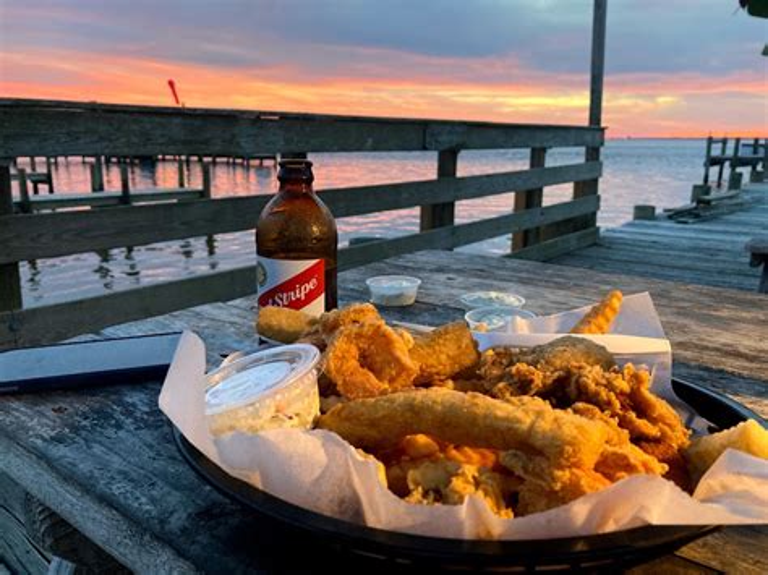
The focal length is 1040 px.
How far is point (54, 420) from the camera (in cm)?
71.6
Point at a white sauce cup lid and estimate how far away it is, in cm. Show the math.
Location: (258, 376)
Edge pixels: (206, 399), (318, 350)
Size in the image = √((318 - 206)² + (399 - 350)²) = 122 px
Actual size ≈ 7.4 cm
Depth = focal length · actual size / size in the image = 1040 · 7.4 / 122 = 63.1 cm
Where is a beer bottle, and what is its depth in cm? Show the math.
Location: (297, 245)
Edge pixels: (294, 161), (298, 308)
Size in the image = √((298 - 294)² + (308 - 161)²) = 147 px
Actual size ≈ 12.0 cm
Depth = focal length · actual size / size in the image = 1040 · 12.0 / 147 = 84.9 cm
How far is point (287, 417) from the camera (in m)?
0.593
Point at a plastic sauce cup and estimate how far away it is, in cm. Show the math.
Location: (264, 391)
Edge pixels: (206, 412), (316, 373)
Size in the image = √((316 - 206)² + (412 - 373)²) = 117 px
Actual size ≈ 6.8 cm
Depth = focal length · actual size / size in the image = 1040 · 6.8 / 117 = 60.4 cm
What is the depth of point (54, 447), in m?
0.678
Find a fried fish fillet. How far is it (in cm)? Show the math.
Location: (467, 423)
Edge pixels: (321, 417), (606, 436)
Size in the image = √((606 - 321)² + (436 - 417)²) = 286 px
Actual size ≈ 15.1 cm
Depth = focal length · actual size / size in the image = 1040 · 15.1 / 286 = 54.9 cm
